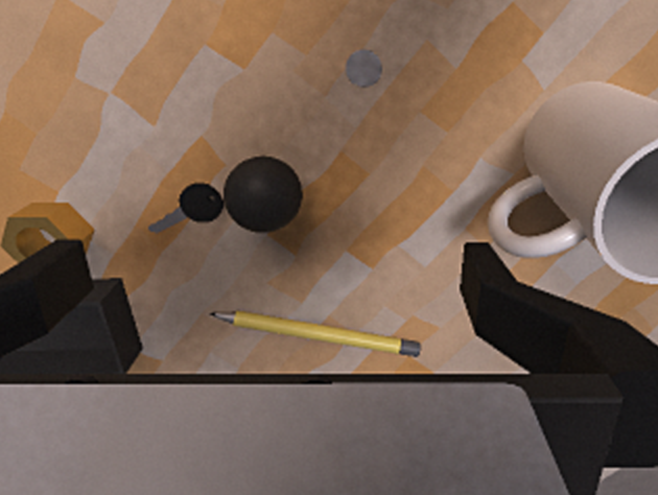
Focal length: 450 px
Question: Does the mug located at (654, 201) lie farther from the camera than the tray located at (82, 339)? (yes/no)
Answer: No.

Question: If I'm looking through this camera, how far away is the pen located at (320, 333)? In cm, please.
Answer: ~31.7 cm.

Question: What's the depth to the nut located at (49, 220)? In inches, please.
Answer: ~10.9 in.

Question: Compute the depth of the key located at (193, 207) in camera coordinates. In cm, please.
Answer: ~28.3 cm.

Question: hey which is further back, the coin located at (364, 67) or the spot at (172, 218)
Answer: The spot at (172, 218).

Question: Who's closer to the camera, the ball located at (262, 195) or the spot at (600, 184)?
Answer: The spot at (600, 184).

